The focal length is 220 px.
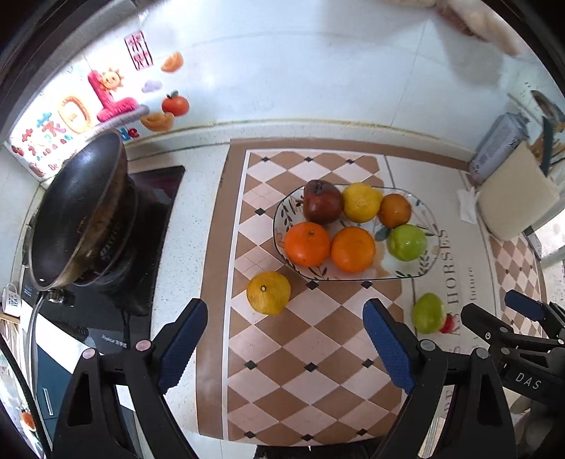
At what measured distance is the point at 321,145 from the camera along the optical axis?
1.357ft

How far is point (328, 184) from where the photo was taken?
0.974 ft

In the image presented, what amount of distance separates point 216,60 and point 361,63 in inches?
9.54

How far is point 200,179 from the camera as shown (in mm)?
392

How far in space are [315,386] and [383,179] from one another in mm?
376

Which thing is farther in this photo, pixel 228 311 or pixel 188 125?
pixel 188 125

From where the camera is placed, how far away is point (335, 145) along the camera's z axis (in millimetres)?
413

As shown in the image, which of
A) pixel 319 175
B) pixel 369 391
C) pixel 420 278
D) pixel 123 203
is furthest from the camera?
pixel 319 175

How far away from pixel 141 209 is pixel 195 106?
0.233 meters

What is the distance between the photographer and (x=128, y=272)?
315 millimetres

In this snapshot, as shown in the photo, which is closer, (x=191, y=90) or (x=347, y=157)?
(x=191, y=90)

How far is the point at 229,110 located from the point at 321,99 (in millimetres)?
179

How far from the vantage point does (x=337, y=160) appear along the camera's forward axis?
39.8 cm

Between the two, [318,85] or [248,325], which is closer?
[248,325]

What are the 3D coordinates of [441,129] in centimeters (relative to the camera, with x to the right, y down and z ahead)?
(36.0, -25.1, 35.1)

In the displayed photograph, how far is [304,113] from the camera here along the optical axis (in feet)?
1.225

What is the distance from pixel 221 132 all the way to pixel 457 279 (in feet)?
1.788

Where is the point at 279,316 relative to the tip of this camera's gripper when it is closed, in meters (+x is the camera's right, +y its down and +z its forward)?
(-0.006, 0.074, 0.161)

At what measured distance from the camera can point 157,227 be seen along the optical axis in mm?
350

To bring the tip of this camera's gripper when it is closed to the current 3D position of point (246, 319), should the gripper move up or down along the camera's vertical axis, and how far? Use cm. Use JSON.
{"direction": "down", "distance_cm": 7.9}

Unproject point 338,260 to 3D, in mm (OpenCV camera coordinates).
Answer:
(71, 28, 276)

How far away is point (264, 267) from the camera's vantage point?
0.320 meters

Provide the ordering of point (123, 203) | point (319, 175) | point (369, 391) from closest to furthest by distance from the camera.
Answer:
point (369, 391) → point (123, 203) → point (319, 175)

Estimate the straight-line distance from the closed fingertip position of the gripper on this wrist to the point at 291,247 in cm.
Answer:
14.8

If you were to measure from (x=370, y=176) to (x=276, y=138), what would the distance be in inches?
8.12

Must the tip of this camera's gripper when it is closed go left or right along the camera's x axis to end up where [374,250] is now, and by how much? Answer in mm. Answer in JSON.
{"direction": "right", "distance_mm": 123}

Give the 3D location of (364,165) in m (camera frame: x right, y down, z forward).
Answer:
(0.160, -0.147, 0.393)
